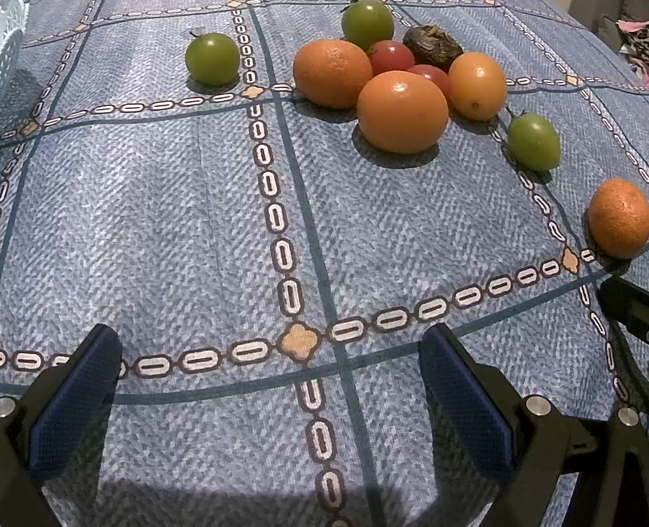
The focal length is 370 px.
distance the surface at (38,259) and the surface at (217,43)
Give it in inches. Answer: 5.3 in
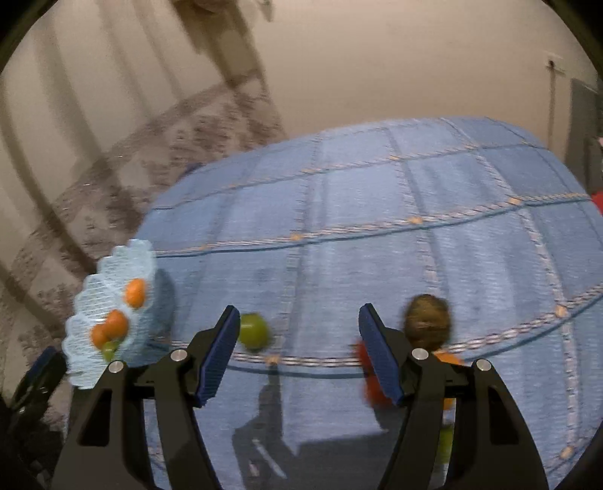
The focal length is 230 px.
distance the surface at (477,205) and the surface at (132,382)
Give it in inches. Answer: 11.7 in
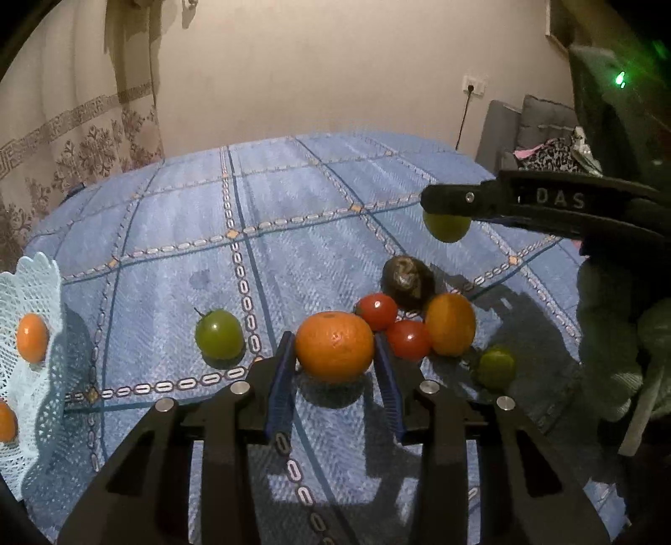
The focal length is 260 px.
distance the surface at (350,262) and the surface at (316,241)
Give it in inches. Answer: 1.5 in
